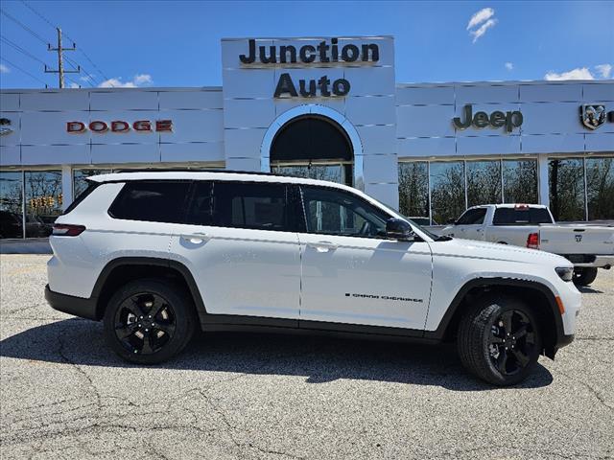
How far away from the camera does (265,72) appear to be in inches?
594

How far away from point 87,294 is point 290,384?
85.7 inches

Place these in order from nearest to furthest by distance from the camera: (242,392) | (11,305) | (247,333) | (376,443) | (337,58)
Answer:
(376,443), (242,392), (247,333), (11,305), (337,58)

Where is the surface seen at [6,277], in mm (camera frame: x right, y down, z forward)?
(-6461, 1020, 9562)

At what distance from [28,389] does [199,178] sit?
2397mm

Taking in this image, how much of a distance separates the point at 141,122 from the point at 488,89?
1235cm

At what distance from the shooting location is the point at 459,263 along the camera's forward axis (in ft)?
13.2

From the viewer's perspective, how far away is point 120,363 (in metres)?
4.39

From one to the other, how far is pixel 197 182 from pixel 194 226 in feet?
1.58

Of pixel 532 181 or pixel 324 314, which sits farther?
pixel 532 181

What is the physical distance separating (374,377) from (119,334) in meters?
2.48

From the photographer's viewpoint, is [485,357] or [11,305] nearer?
[485,357]

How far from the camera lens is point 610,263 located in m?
8.11

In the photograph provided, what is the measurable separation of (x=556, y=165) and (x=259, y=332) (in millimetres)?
16578

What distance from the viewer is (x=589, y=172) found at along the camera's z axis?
679 inches

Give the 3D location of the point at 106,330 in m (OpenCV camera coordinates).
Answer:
(-1.96, 0.98, 4.34)

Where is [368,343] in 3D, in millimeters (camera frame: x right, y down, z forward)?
(699, 1285, 5031)

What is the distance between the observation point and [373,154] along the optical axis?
15164 mm

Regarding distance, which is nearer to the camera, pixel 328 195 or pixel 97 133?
pixel 328 195

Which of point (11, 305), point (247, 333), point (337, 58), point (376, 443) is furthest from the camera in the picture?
point (337, 58)

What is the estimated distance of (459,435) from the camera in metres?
3.11

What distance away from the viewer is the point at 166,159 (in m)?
15.5

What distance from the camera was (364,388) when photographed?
3844 millimetres
